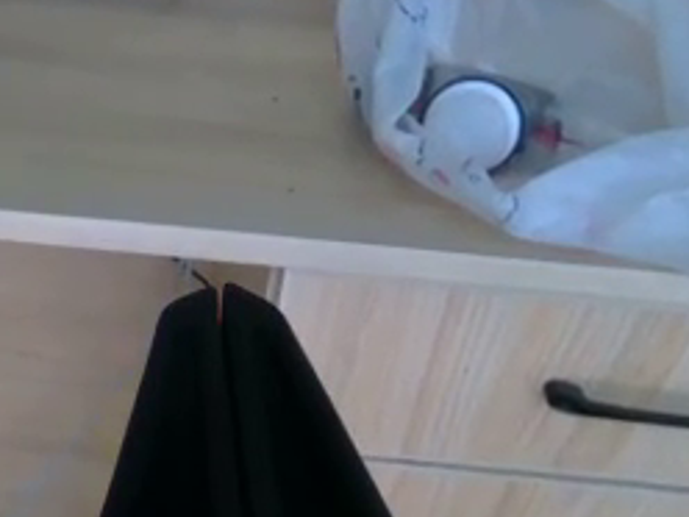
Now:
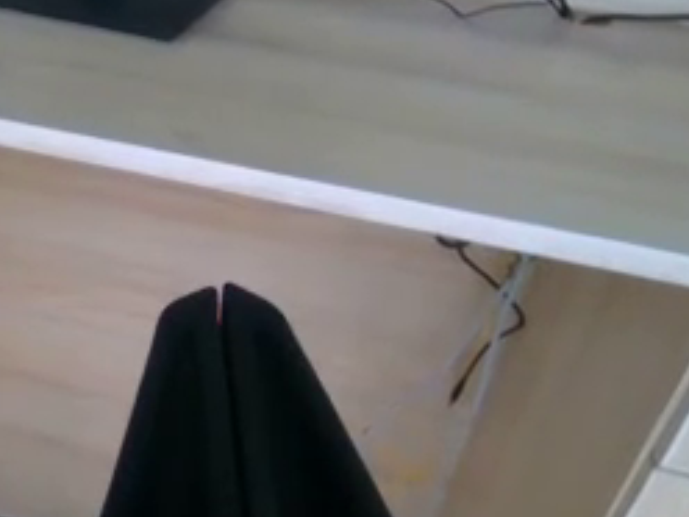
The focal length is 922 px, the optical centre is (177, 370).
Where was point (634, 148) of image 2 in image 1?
[200, 115]
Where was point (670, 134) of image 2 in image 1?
[244, 97]
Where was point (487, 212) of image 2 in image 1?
[3, 205]
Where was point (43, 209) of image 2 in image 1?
out of view
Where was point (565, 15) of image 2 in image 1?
out of view
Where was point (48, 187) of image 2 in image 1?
out of view
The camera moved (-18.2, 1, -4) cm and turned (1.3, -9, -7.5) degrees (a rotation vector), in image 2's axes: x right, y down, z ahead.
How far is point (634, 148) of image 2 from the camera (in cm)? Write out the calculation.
Same point in image 1: (200, 115)
Lens distortion: small
Without the rotation = (200, 115) rotated by (-1.3, 9, 7.5) degrees = (378, 147)
Parallax in x = 378 - 634 = -256 px
Pixels from centre = 378 - 177 = 201 px
Depth = (focal length × move right - pixels from centre × move ahead) / parallax = (922 × (-18.2) - 201 × (-4)) / (-256) = (-16780.4 - (-804)) / (-256) = -15976.4 / (-256) = 62.4 cm
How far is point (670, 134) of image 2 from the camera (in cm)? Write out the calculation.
Same point in image 1: (244, 97)
Lens distortion: small
Without the rotation = (244, 97) rotated by (-1.3, 9, 7.5) degrees = (426, 133)
Parallax in x = 426 - 670 = -244 px
Pixels from centre = 426 - 177 = 249 px
Depth = (focal length × move right - pixels from centre × move ahead) / parallax = (922 × (-18.2) - 249 × (-4)) / (-244) = (-16780.4 - (-996)) / (-244) = -15784.4 / (-244) = 64.7 cm
